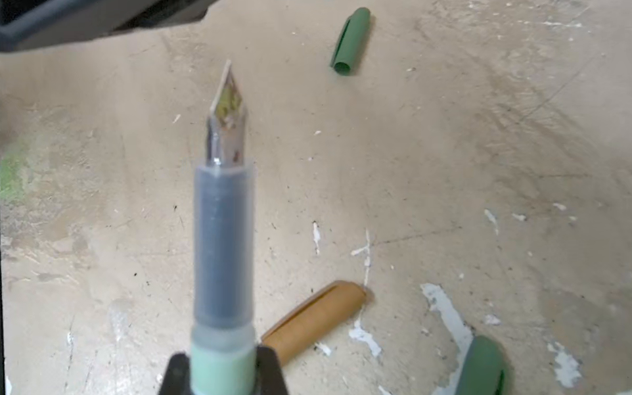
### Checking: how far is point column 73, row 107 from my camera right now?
Its depth is about 12.8 in.

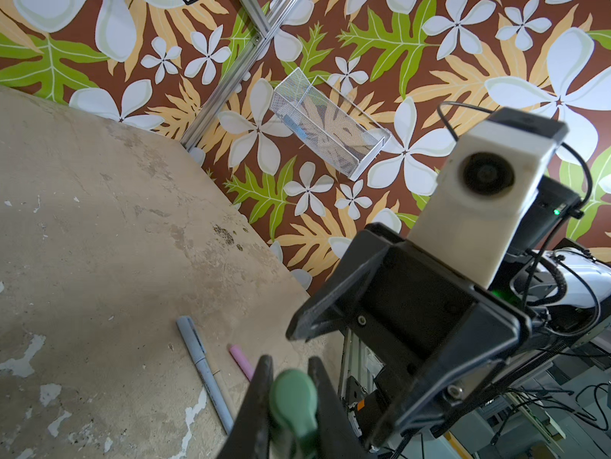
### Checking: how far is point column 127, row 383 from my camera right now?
Its depth is about 9.1 in.

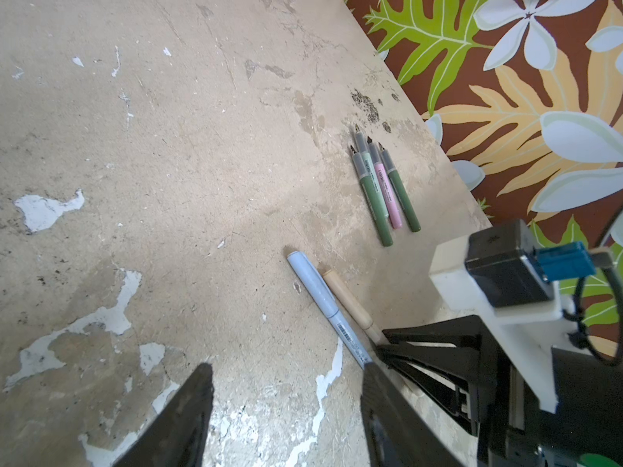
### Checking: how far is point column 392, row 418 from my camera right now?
Its depth is about 2.9 in.

